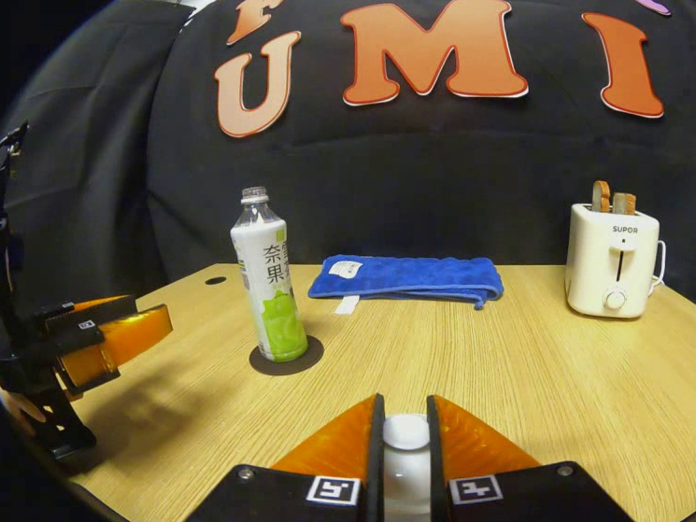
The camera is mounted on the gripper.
Guess how far the lid knob at (407, 433) is from the lens. (in meters)
Answer:
Around 0.109m
How far is the lid knob at (407, 433) from the spot at (577, 438) (meters)?
Answer:
Around 0.154m
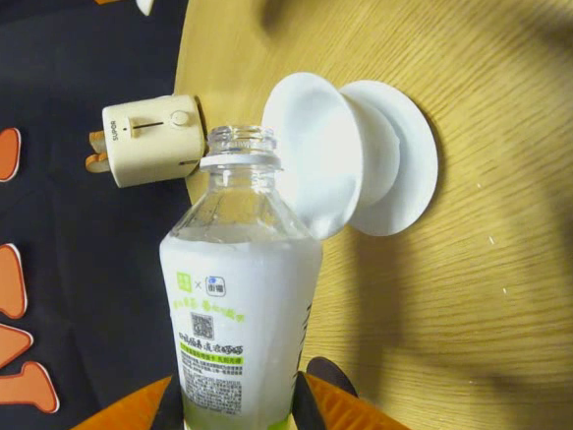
Guess how far the spot at (1, 138) is from the lens. (in meters)
Answer:
Around 0.394m
How far is the spot at (31, 360) from the spot at (195, 80) (meters)?
Answer:
Around 0.595m
